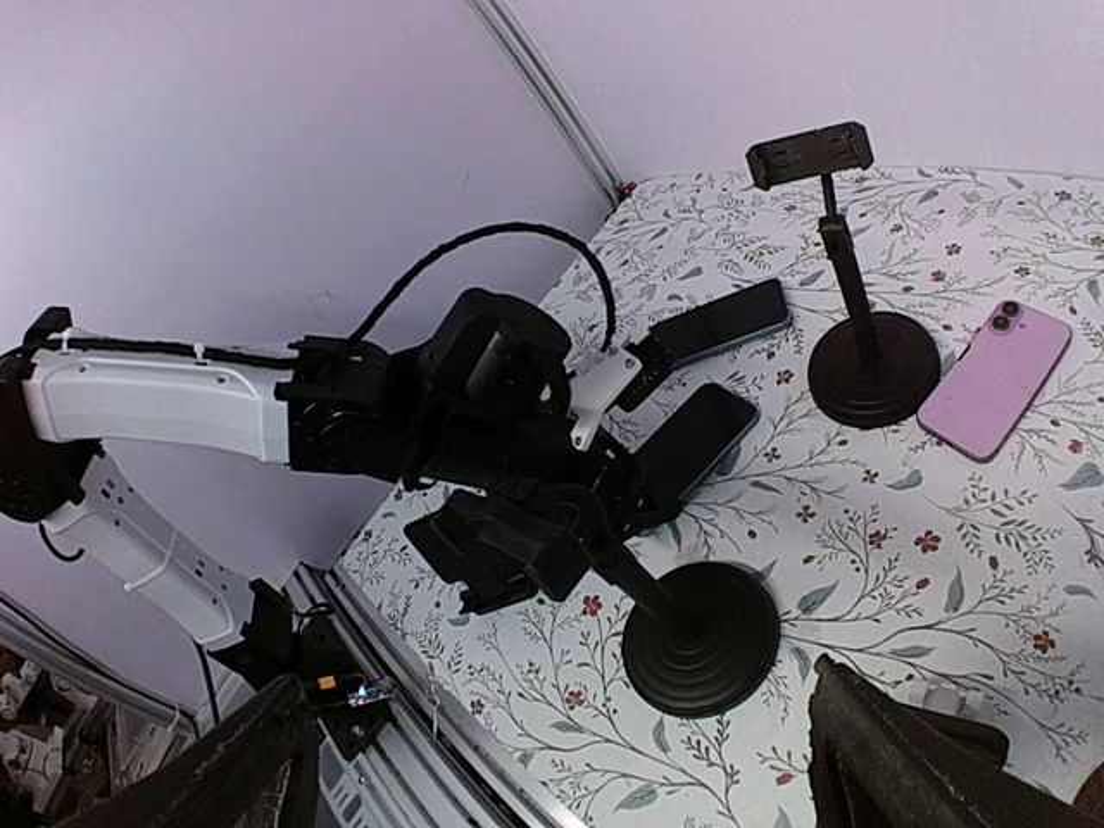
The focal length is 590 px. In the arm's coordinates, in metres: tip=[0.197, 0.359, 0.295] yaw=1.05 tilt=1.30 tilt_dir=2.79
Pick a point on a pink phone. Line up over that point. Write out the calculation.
Pink phone: at (1003, 370)
Spot straight below the gripper: (830, 804)
Gap right in the picture ≈ 0.216 m
Gap up in the picture ≈ 0.238 m
Picture right, in the arm's axes = (cos(yaw), sin(yaw)) = (cos(1.05), sin(1.05)) = (0.498, 0.867)
Picture up, in the arm's axes = (-sin(yaw), cos(yaw)) = (-0.867, 0.498)
Move = gap right · picture right + gap up · picture up = 0.216 · (0.498, 0.867) + 0.238 · (-0.867, 0.498) = (-0.099, 0.306) m
Goal = tip + move = (0.197, 0.359) + (-0.099, 0.306) = (0.098, 0.665) m
Length of the move = √((-0.099)² + 0.306²) = 0.322 m
Lined up before the move (within 0.02 m)? 0.322 ≥ 0.02, so no
